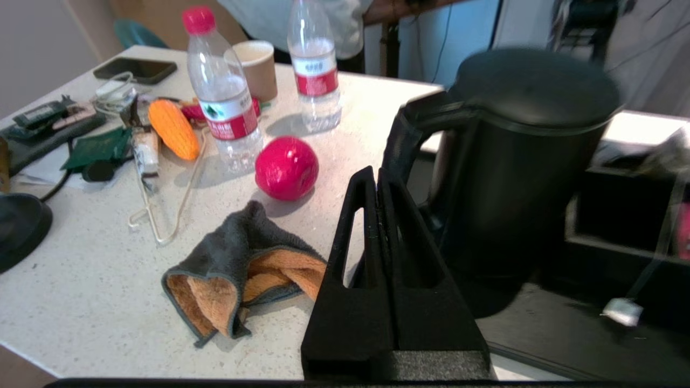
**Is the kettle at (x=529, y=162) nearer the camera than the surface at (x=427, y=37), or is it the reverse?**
the kettle at (x=529, y=162)

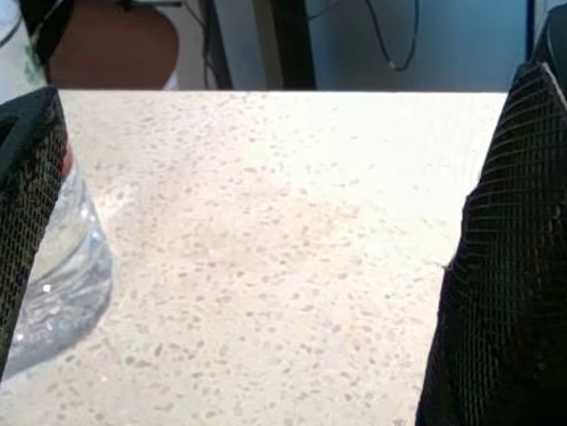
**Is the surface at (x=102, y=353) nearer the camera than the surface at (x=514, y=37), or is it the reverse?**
the surface at (x=102, y=353)

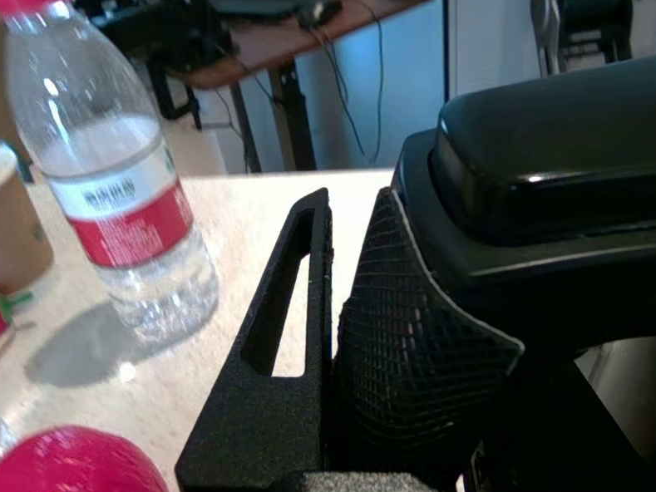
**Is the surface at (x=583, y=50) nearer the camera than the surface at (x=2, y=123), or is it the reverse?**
the surface at (x=583, y=50)

